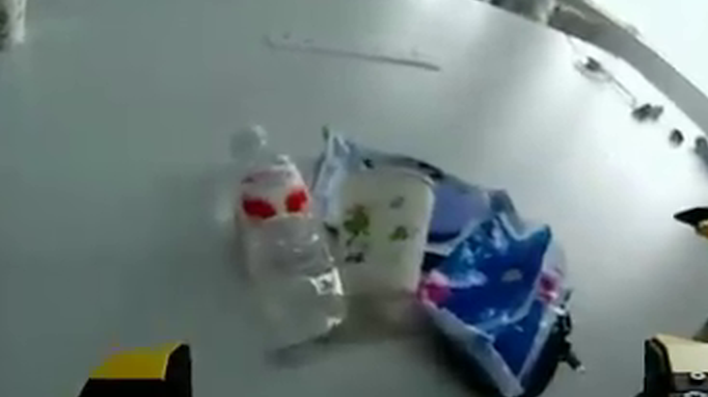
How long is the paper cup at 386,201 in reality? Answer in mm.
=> I make the paper cup at 386,201 about 85 millimetres.
